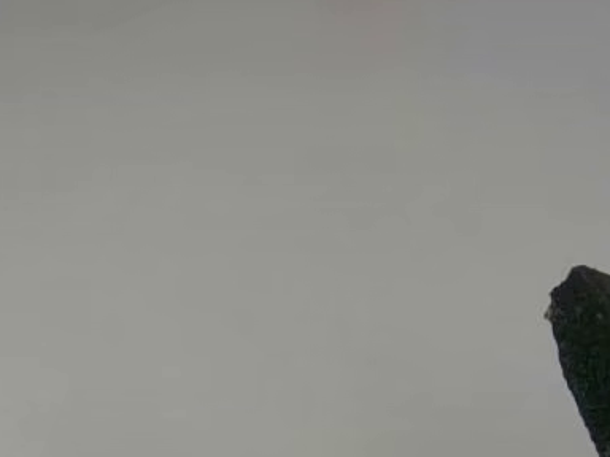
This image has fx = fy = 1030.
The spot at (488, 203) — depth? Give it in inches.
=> about 14.6 in
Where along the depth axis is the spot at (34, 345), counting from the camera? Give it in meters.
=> about 0.304 m
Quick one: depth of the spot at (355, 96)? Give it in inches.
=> about 16.9 in
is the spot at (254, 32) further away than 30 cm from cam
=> yes
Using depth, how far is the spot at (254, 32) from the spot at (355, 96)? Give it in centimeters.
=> about 6.9 cm
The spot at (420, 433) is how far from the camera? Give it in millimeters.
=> about 286 mm
